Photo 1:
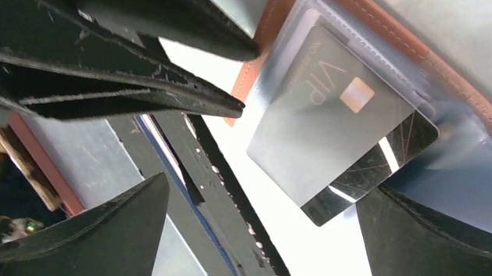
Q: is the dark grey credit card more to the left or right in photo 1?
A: right
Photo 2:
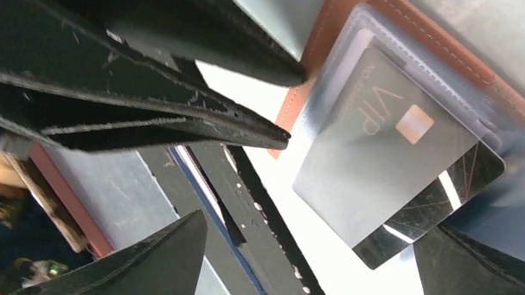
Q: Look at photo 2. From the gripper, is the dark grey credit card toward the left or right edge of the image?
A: right
